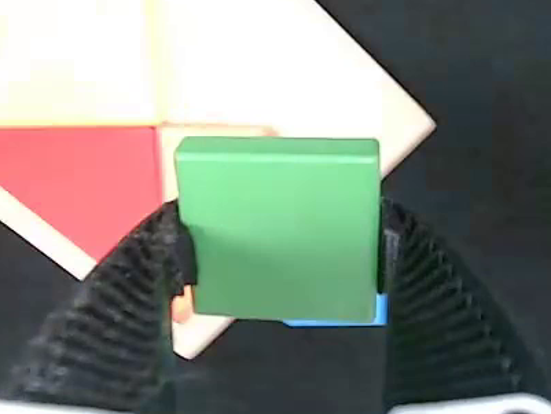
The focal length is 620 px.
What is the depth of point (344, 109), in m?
0.20
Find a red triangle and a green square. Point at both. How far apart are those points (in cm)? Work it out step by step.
Red triangle: pixel (88, 178), depth ~ 20.5 cm
Green square: pixel (280, 212), depth ~ 11.7 cm
Offset in the image plane ~ 6.7 cm
Depth offset = 20.5 - 11.7 = 8.8 cm
Total distance = sqrt(offset in the image plane**2 + depth offset**2) = sqrt(6.7**2 + 8.8**2) = 11.1 cm
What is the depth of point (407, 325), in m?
0.10
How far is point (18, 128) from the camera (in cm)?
19.6
